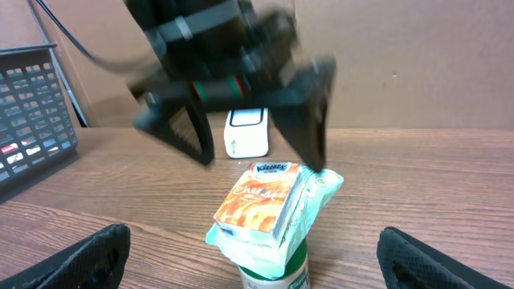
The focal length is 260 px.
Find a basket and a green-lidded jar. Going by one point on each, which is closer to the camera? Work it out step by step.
Basket: pixel (38, 139), depth: about 57.6 cm
Green-lidded jar: pixel (293, 276), depth: about 21.5 cm
Compare the depths: 21.5 < 57.6
Closer to the camera: green-lidded jar
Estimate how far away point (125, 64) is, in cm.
77.7
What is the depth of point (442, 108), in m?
0.519
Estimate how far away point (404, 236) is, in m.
0.082
